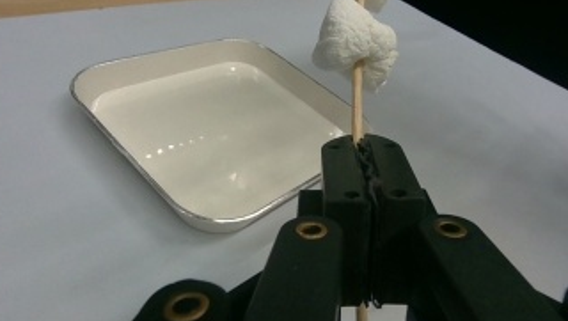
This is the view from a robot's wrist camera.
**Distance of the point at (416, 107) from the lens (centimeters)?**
The camera is 33.7 cm from the point at (416, 107).

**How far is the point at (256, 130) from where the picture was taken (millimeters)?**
Somewhere near 266 mm.

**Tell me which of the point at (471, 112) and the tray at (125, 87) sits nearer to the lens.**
The tray at (125, 87), it seems.

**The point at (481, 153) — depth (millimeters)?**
About 305 mm from the camera.

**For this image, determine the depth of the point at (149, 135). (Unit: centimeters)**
I'd estimate 24.2 cm.

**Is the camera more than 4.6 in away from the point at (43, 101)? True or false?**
True.

